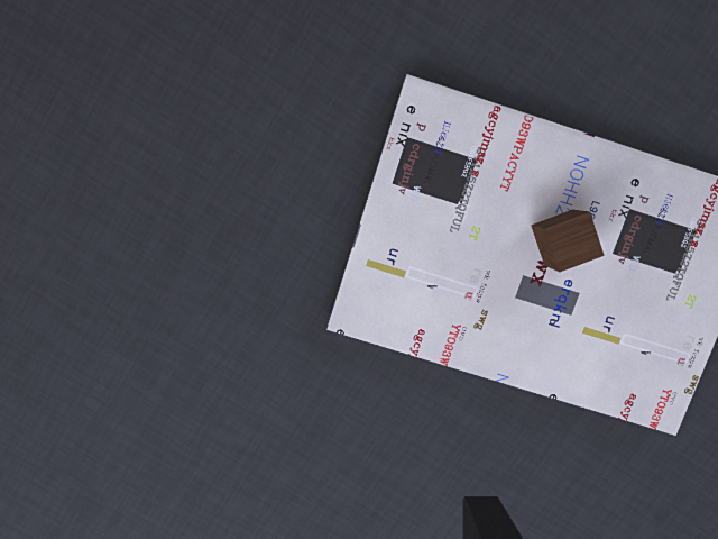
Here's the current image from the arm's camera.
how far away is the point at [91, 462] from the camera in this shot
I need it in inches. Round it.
about 13 inches
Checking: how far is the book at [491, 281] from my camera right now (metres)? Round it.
about 0.30 metres
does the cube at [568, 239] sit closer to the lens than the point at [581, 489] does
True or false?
true
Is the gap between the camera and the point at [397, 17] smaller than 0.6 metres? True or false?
true
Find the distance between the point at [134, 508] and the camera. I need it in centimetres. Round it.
about 33 centimetres
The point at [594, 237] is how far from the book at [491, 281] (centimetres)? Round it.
about 6 centimetres
